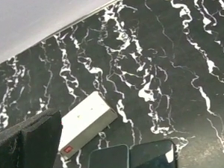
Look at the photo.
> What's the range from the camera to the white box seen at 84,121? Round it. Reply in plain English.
It's about 57 cm away.
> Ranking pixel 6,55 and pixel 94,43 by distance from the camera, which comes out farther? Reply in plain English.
That would be pixel 6,55.
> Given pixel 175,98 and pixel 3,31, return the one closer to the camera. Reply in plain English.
Pixel 175,98, I think.
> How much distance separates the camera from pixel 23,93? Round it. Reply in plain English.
Somewhere near 73 cm.
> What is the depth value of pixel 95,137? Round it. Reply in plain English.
58 cm.
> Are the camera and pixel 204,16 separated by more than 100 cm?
No.
